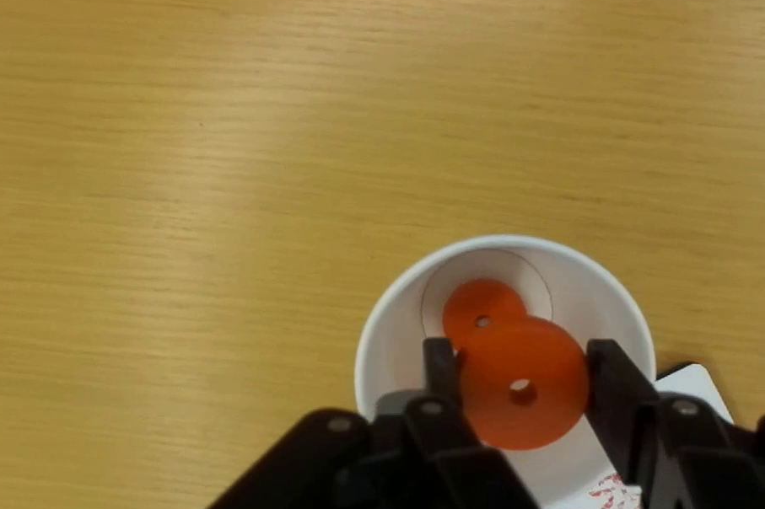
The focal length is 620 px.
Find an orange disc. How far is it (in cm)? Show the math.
Location: (521, 356)
Opposite edges: (512, 322), (537, 447)
Span in the image = √((537 − 512)² + (447 − 322)²) = 127 px
Actual span ≈ 3.4 cm
Distance from the camera = focal length × actual span / span in the image = 620 × 3.4 / 127 = 16.6 cm
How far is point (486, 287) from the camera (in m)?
0.279
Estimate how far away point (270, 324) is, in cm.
30.4
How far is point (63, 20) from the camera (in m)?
0.290
